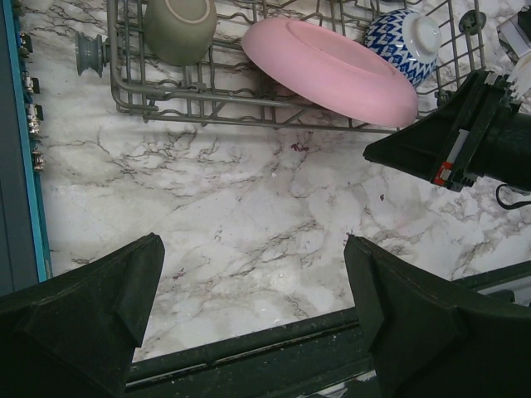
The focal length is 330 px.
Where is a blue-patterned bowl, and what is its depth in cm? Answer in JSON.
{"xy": [402, 36], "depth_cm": 41.5}
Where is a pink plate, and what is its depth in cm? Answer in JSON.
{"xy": [319, 64], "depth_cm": 26.9}
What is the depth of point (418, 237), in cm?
48.5
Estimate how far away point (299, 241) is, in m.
0.394
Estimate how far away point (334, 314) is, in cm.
41.4
